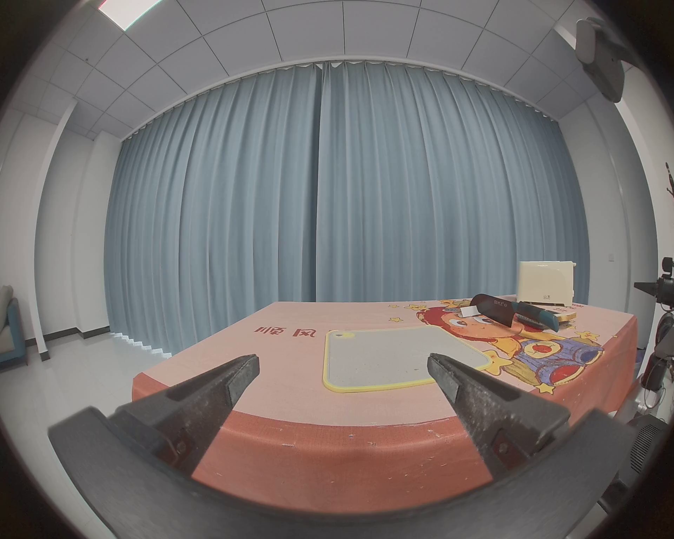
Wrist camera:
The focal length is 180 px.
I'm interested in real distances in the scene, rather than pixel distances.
Query: Between point (203,149) and point (187,210), how far is it? Roughly is fine. Tell me briefly.
Result: Close to 0.58 m.
Query: Between point (473,272) and point (420,195), how far is it? Roughly is fine. Tell me briefly.
Result: Close to 0.67 m.
Query: Between point (218,119) and point (350,180), how far is it? Roughly is fine. Tell me briefly.
Result: Close to 1.47 m.
Query: Let me know whether point (203,149) is farther from the camera than 0.5 m. (yes/no)
Result: Yes
Query: Is the separation between point (282,274) and the camera under 2 m? (yes/no)
Result: Yes
